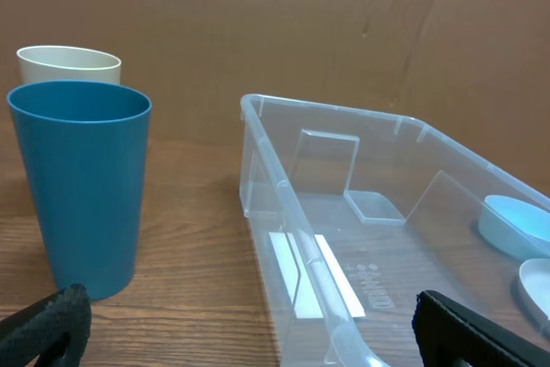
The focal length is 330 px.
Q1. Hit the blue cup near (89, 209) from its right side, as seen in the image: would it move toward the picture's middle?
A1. No.

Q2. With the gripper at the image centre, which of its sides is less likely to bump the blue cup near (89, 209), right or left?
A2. Right.

